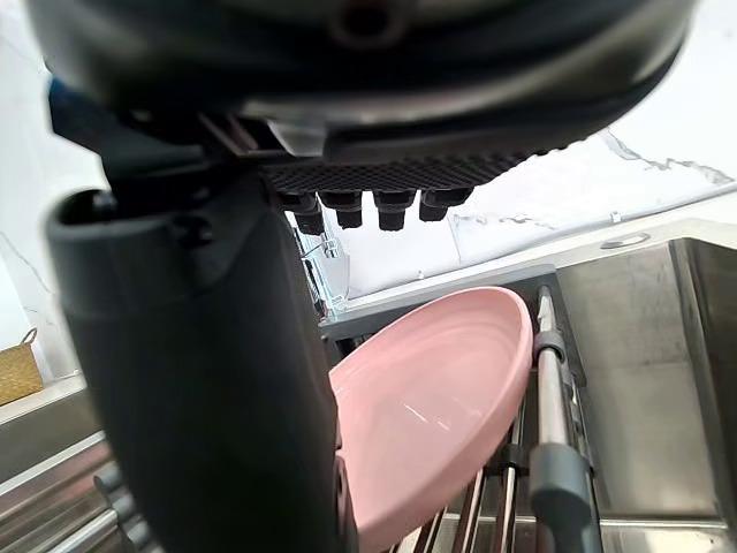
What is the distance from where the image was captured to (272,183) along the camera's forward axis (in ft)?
0.224

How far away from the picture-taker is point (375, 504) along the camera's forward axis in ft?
0.316

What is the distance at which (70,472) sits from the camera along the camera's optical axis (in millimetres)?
202

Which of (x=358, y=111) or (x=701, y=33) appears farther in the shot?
(x=701, y=33)

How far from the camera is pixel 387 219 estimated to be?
160 mm

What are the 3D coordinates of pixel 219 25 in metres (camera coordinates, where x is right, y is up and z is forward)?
(-0.019, 0.031, 0.042)

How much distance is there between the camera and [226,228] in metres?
0.052

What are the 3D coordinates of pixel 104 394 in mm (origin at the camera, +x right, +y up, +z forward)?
(-38, -16, 49)

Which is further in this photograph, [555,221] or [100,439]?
[555,221]

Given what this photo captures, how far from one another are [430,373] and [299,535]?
0.170 meters

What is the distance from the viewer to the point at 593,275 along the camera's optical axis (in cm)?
23.3

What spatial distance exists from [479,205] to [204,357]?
0.389 m

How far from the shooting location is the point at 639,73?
2.09 inches

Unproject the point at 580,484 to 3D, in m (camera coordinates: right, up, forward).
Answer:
(0.044, -0.044, 0.074)

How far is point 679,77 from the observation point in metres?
0.300

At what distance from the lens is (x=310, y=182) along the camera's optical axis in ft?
0.247

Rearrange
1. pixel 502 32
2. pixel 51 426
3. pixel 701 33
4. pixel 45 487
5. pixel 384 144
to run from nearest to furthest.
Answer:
pixel 502 32, pixel 384 144, pixel 45 487, pixel 701 33, pixel 51 426

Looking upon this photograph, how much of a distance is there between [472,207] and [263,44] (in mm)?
382

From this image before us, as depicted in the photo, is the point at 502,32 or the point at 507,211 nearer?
the point at 502,32

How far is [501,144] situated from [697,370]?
10.20 inches

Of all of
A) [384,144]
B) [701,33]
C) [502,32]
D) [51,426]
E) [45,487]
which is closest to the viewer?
[502,32]

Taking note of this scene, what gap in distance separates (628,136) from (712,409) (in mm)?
243

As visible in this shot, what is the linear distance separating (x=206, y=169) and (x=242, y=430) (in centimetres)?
4.1
